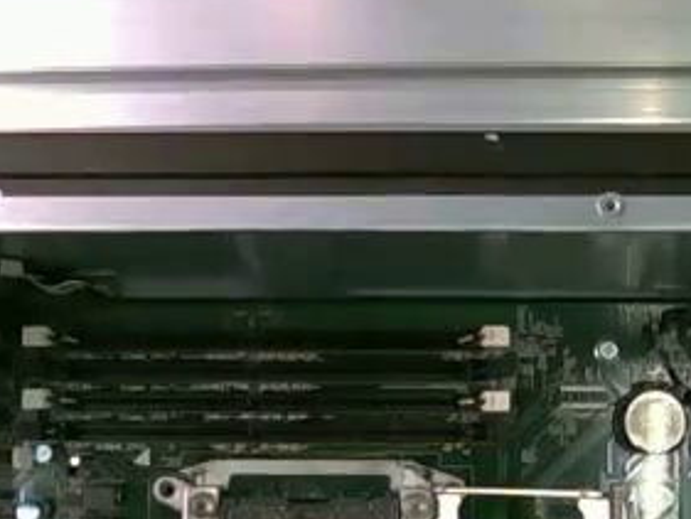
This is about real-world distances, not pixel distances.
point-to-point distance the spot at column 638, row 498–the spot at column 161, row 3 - 24.4 centimetres
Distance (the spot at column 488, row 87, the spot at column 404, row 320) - 9.7 centimetres
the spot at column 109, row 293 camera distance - 32.8 centimetres
